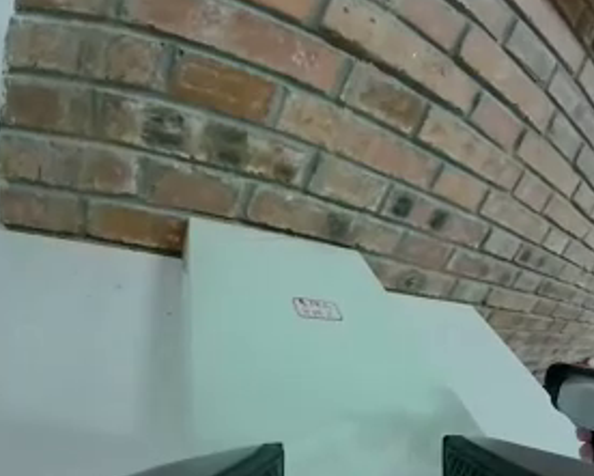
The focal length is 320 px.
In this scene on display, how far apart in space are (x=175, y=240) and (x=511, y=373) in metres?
0.55

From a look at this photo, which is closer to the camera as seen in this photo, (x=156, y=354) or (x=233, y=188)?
(x=156, y=354)

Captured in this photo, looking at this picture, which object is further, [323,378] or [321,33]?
[321,33]

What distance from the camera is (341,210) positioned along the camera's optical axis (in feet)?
1.43

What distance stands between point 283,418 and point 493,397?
0.35 metres

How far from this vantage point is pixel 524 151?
46.2 centimetres

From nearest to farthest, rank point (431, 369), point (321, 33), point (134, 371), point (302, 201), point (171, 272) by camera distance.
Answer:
point (134, 371), point (431, 369), point (321, 33), point (171, 272), point (302, 201)

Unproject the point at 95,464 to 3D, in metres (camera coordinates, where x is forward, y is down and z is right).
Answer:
(0.175, 0.144, -0.142)

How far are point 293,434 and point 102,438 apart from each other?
138mm

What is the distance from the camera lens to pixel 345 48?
0.34 meters

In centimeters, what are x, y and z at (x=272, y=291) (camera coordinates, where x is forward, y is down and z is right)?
(30.9, 5.1, -2.4)

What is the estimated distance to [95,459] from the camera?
17.7 centimetres

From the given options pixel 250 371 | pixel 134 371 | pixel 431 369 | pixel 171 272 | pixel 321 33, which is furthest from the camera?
pixel 171 272

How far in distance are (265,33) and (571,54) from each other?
0.48 m

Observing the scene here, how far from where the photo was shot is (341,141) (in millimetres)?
392

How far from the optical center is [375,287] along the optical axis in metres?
0.39

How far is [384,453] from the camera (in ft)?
0.62

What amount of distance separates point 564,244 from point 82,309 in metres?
0.89

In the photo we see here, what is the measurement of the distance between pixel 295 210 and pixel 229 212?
0.08m

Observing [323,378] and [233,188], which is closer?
[323,378]

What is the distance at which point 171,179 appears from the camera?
36.6 cm

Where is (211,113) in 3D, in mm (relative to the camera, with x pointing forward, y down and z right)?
(343, -132, -91)

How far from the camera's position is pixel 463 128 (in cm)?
41.9
